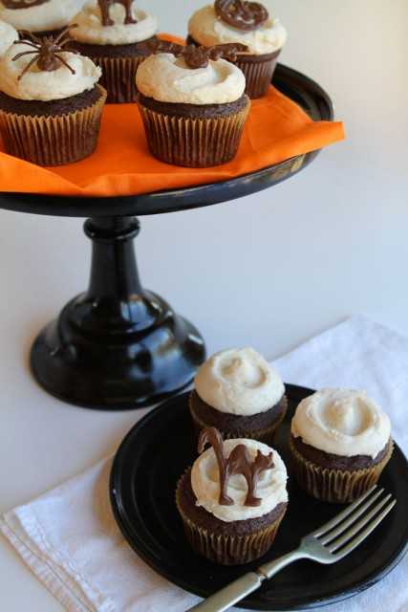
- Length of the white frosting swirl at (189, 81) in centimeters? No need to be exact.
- Around 7 centimetres, longest side.
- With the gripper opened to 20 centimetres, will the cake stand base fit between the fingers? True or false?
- True
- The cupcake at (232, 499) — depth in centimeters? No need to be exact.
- Close to 79 centimetres.
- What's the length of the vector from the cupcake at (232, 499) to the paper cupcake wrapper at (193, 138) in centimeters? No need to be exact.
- roughly 23 centimetres
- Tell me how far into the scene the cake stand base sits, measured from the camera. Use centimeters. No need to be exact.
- Somewhere near 97 centimetres.
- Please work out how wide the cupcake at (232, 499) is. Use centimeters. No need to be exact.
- Maybe 7 centimetres.
